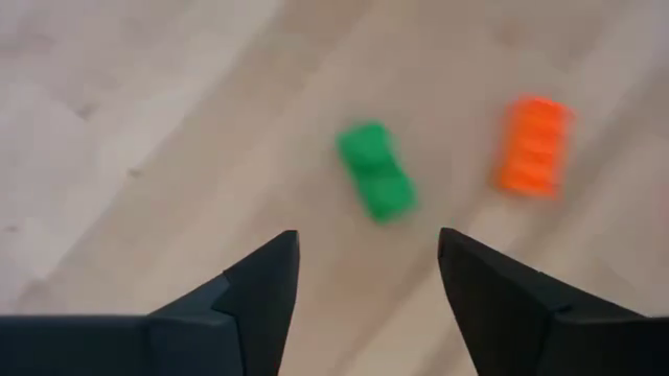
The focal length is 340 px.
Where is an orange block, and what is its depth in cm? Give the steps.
Pixel: (535, 145)
Endpoints: (523, 195), (543, 97)
Size in the image = sqrt((543 - 523)^2 + (195 - 97)^2) = 100 px
Actual size ≈ 6.7 cm
Depth = focal length * actual size / size in the image = 340 * 6.7 / 100 = 22.8 cm
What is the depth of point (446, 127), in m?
0.239
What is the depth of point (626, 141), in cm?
24.9
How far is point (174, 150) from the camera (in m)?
0.223
